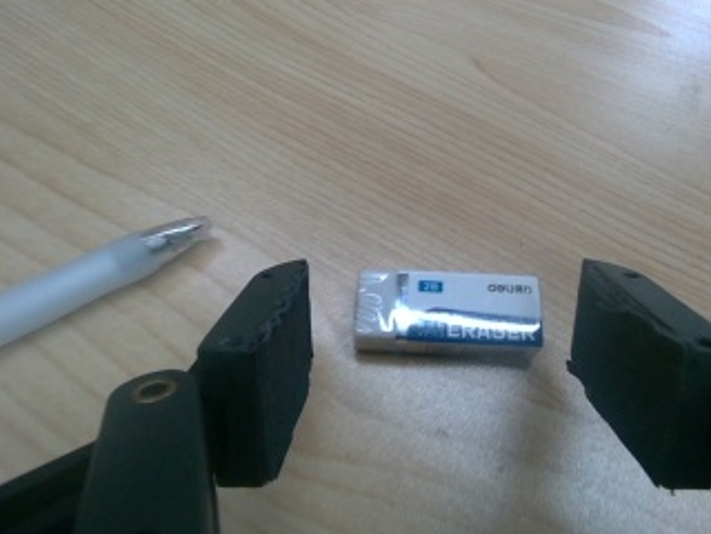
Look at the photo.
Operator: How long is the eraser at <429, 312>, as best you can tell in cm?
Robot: 4.3
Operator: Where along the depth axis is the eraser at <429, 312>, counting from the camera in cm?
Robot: 11.3
